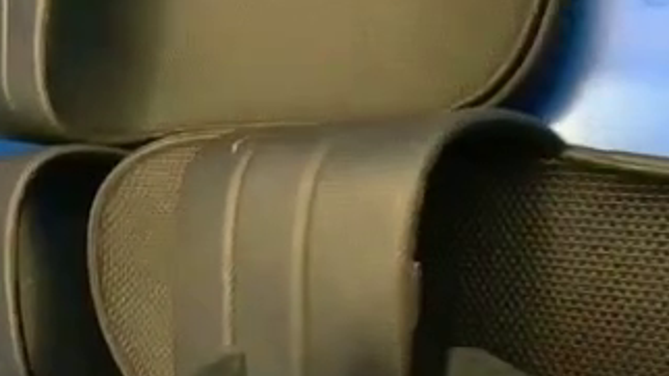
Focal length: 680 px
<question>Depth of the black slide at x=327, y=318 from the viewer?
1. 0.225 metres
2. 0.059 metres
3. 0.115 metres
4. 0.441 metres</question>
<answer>3</answer>
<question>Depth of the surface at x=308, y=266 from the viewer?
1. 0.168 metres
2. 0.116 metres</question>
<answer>2</answer>
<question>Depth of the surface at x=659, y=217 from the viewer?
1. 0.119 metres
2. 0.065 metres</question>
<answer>1</answer>
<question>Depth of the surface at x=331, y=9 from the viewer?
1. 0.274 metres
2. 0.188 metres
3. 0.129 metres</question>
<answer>2</answer>
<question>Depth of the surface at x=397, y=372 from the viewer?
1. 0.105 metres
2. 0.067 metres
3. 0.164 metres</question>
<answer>1</answer>
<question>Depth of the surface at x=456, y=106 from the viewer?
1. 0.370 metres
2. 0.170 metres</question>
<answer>2</answer>
